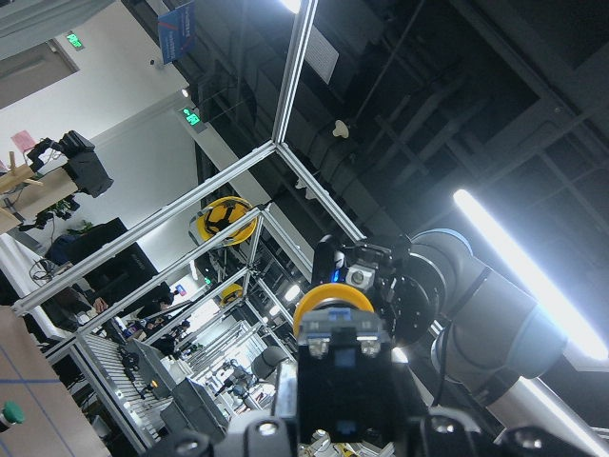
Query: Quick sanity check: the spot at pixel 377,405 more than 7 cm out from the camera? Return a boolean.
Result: True
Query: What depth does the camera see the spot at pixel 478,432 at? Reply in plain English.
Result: I'd estimate 11.4 cm.
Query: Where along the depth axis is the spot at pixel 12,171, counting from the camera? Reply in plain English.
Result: 100.5 cm from the camera.
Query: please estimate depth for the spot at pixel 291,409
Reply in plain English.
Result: 12.4 cm, roughly.
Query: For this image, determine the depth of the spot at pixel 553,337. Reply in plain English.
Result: Its depth is about 45.7 cm.
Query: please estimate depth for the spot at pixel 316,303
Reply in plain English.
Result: Somewhere near 20.5 cm.
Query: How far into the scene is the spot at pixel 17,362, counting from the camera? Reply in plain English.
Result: About 98.1 cm from the camera.
